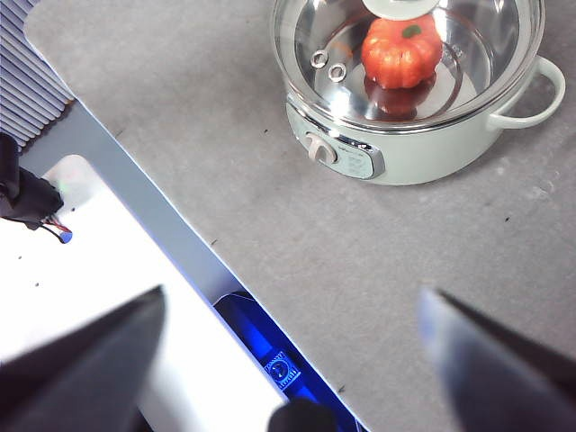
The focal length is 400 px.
> For the quickest grab of the lid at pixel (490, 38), should the gripper parked at the left or right edge of the picture be used?
Right.
> Would a sideways shift to the camera's right take the gripper away from or toward the lid?
Toward.
> Is the orange pumpkin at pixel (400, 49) closer to the image's right edge than to its left edge?
Yes.
> Where should a robot be, right or left of the orange pumpkin, to pull it away from the side edge of the picture it's nearest?
Left.
